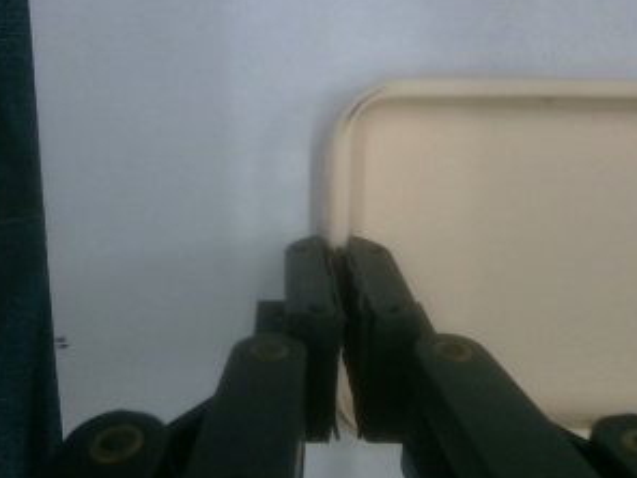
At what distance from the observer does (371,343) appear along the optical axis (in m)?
0.073

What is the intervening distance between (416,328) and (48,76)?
0.317ft

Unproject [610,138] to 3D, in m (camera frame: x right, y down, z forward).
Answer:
(0.069, -0.024, 0.115)

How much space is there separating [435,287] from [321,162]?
0.126 ft

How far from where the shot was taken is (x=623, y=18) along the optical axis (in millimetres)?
112

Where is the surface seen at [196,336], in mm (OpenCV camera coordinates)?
(-30, 24, 113)

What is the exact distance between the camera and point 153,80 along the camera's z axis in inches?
4.13

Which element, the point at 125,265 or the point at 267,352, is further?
the point at 125,265

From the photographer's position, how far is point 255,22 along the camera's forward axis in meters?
0.105

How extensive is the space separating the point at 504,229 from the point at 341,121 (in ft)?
0.155

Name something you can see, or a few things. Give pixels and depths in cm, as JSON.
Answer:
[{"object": "beige phone case", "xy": [569, 250], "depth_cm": 11.8}]

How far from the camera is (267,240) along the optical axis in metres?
0.112

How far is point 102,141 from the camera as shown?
0.105 metres

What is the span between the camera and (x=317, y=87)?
0.355 ft

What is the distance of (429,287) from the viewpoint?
10.2 centimetres

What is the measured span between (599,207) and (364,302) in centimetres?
7.4

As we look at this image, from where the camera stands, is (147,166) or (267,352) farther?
(147,166)
